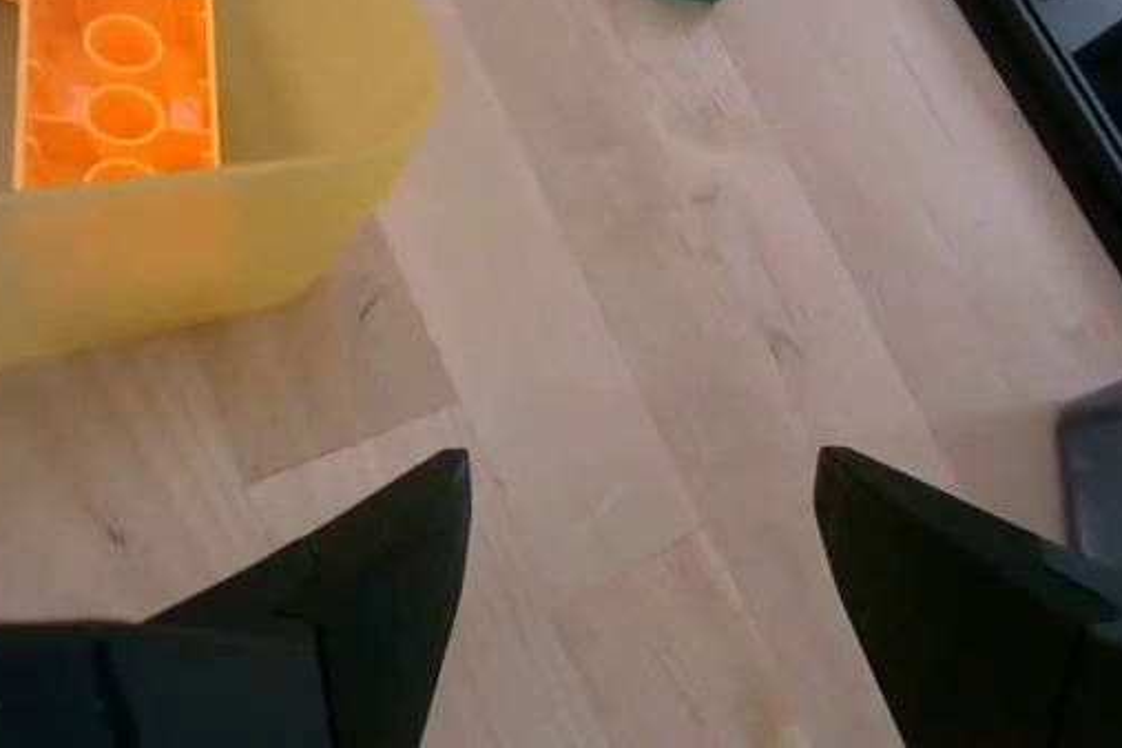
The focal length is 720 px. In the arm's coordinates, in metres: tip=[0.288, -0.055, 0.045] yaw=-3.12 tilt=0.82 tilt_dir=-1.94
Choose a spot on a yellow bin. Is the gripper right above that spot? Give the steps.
Yellow bin: at (9, 275)
Going straight down, the gripper lands at: (525, 525)
Gap right in the picture ≈ -0.088 m
Gap up in the picture ≈ 0.020 m
Picture right, in the arm's axes = (cos(yaw), sin(yaw)) = (cos(-3.12), sin(-3.12)) = (-1.000, -0.022)
Picture up, in the arm's axes = (-sin(yaw), cos(yaw)) = (0.022, -1.000)
Move = gap right * picture right + gap up * picture up = -0.088 * (-1.000, -0.022) + 0.020 * (0.022, -1.000) = (0.088, -0.018) m
Target = tip + move = (0.288, -0.055) + (0.088, -0.018) = (0.376, -0.073) m
Distance to move = sqrt(0.088^2 + (-0.018)^2) = 0.090 m
Lined up (within 0.02 m)? 0.090 >= 0.02, so no
